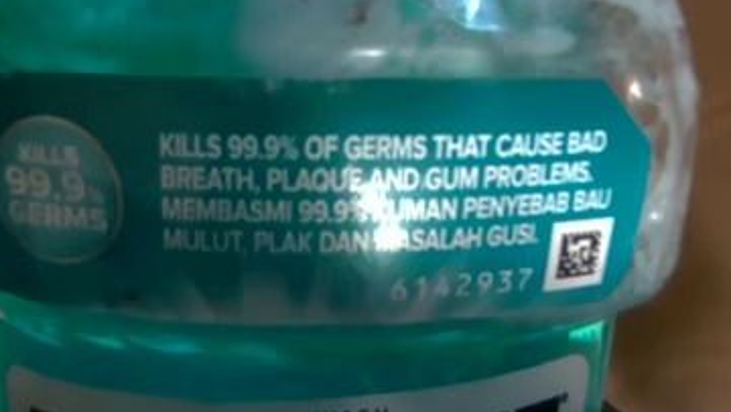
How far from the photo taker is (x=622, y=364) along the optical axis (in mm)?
516

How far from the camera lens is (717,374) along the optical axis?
570 mm

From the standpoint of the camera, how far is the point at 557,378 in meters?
0.066

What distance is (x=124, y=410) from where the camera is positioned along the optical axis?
5.6 centimetres

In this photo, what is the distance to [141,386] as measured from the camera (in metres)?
0.056

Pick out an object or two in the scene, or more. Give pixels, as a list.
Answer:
- small square code [577, 252]
- teal Listerine mouthwash bottle [297, 220]
